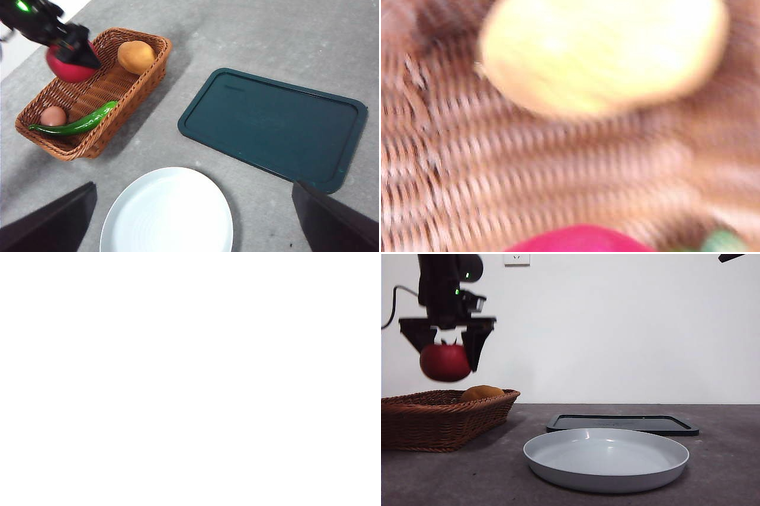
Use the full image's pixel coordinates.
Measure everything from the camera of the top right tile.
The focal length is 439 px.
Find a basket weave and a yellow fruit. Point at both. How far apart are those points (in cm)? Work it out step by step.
Basket weave: pixel (402, 194), depth ≈ 21.2 cm
Yellow fruit: pixel (603, 31), depth ≈ 15.5 cm
Gap across the image ≈ 10.9 cm
Depth gap = 21.2 - 15.5 = 5.7 cm
Straight-line distance = √(gap across the image² + depth gap²) = √(10.9² + 5.7²) = 12.3 cm
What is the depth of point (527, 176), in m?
0.229
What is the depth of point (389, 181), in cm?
20.5
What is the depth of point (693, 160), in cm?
21.8
